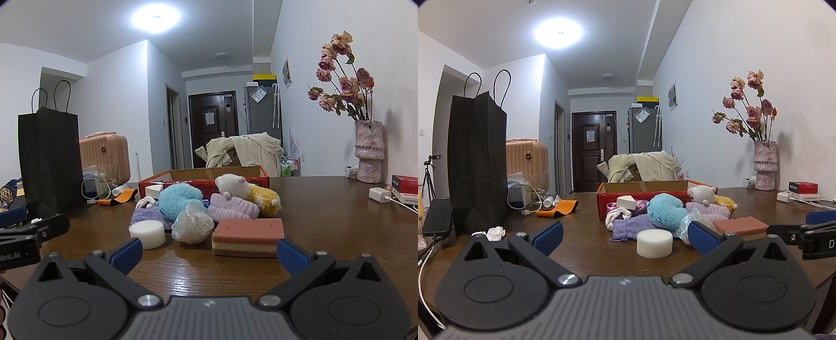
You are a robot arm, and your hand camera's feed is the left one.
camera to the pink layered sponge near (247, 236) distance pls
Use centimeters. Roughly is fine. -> 26 cm
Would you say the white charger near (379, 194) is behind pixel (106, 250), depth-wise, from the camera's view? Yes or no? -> yes
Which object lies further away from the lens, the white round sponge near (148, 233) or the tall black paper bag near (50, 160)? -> the tall black paper bag
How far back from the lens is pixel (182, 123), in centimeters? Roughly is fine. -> 468 cm
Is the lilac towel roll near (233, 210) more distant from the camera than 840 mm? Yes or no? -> no
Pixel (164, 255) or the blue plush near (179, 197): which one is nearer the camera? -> pixel (164, 255)
